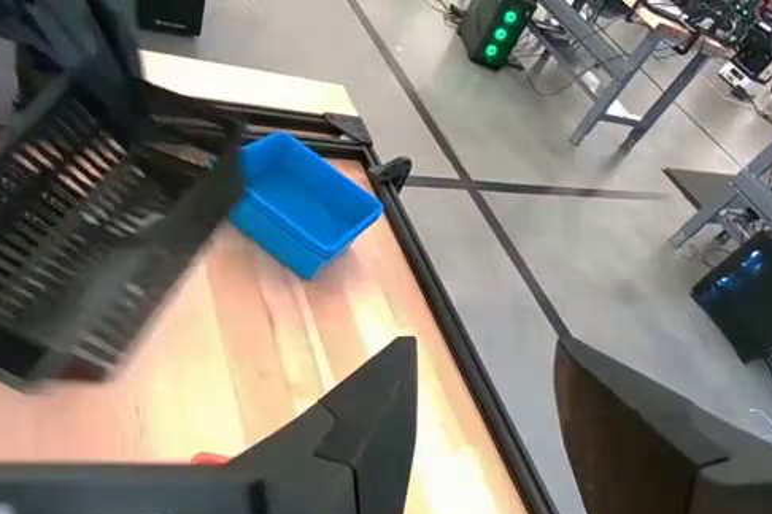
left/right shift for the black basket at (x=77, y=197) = left: 20.2 cm
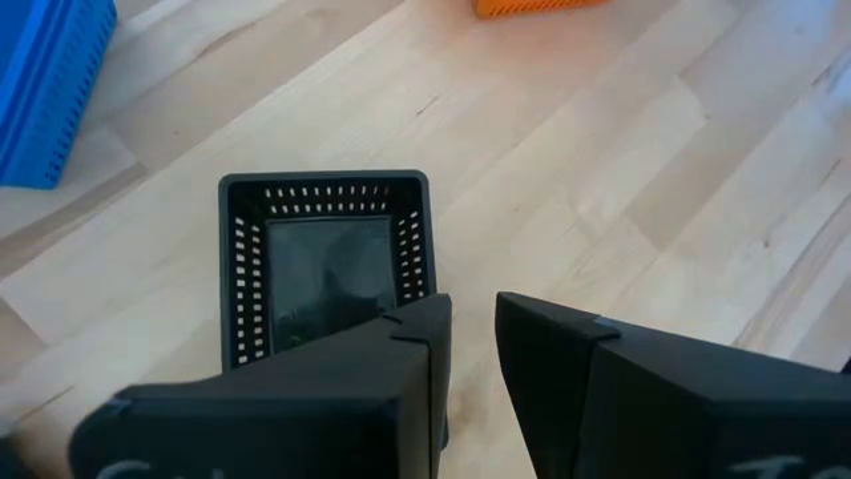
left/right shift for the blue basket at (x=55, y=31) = left: 19.9 cm
